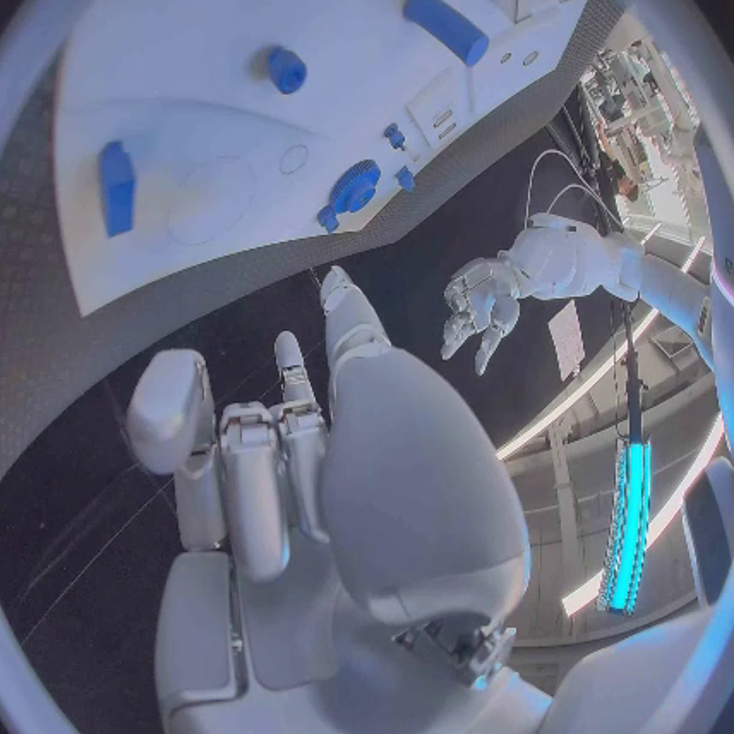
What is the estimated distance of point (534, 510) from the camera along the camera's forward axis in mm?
2288

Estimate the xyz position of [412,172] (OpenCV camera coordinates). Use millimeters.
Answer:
(71, -236, 302)

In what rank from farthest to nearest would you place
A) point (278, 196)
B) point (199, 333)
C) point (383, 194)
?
point (199, 333) > point (383, 194) > point (278, 196)

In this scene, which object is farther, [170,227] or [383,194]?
[383,194]

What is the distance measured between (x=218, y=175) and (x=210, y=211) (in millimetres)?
26

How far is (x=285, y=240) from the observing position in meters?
0.24

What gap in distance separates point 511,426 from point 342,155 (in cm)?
133.7

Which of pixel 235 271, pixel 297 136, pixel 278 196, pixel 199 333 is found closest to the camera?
pixel 297 136

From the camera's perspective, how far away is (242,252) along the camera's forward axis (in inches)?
7.58

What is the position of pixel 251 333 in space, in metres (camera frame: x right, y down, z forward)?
(-0.387, -0.093, 0.714)

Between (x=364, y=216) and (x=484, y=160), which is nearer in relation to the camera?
(x=364, y=216)

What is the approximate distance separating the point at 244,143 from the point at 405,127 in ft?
0.54

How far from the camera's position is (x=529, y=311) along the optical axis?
100.2 cm

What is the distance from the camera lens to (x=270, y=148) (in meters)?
0.11

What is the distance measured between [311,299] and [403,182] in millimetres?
687

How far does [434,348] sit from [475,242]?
42.6 centimetres

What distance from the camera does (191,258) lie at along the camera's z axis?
0.452 feet

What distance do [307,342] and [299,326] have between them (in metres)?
0.06

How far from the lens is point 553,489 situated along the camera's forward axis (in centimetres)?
222.6

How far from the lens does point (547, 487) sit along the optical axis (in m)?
2.29

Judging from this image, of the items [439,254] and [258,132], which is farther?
[439,254]

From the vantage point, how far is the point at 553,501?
2.16 metres

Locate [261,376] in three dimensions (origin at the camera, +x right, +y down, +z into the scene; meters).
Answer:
(-0.357, 0.024, 0.733)
